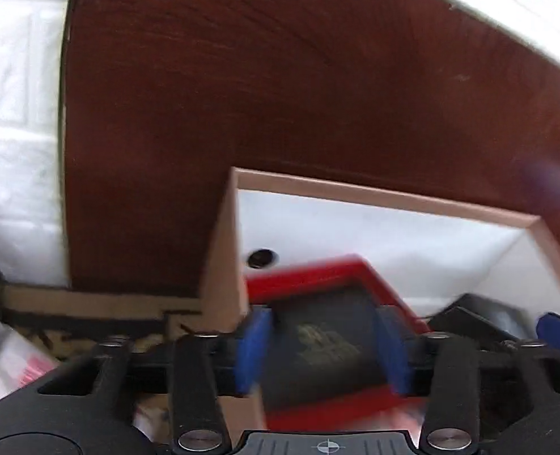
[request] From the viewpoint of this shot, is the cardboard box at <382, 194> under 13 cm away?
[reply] no
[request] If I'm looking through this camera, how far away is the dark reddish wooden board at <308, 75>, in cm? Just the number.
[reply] 20.4
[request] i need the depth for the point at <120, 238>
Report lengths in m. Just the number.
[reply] 0.261
